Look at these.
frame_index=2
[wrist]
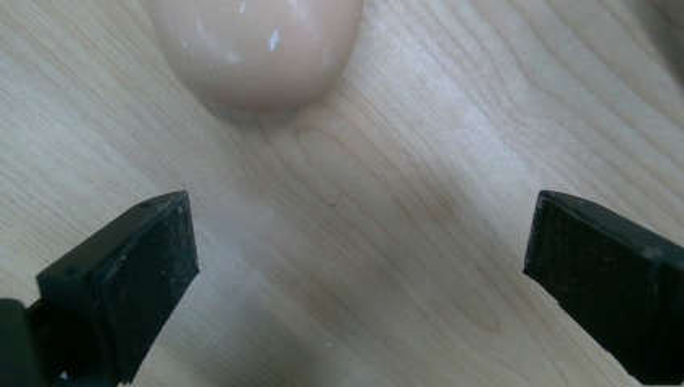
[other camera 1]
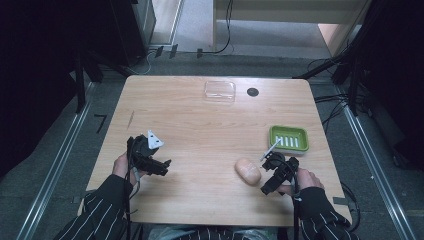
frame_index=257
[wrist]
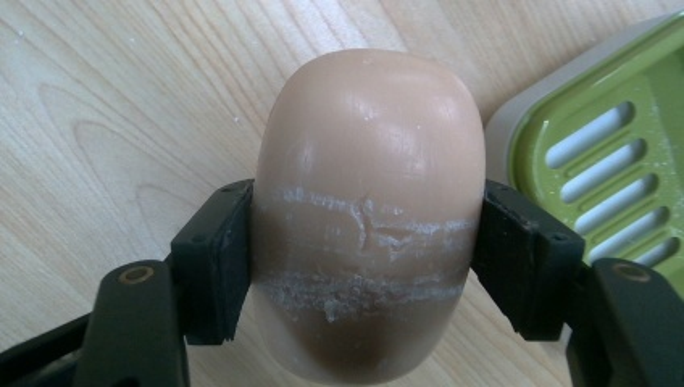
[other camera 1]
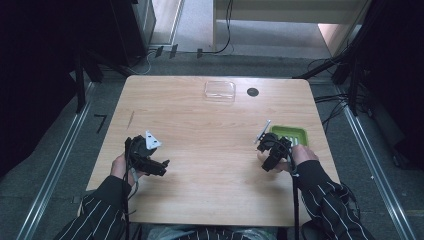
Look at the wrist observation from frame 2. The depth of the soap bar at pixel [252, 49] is 8.5 cm.
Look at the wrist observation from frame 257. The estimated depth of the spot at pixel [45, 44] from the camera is 11.7 cm.
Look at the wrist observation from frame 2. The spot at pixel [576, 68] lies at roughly 11.0 cm from the camera.
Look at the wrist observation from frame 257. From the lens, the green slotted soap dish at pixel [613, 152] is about 14.4 cm away.
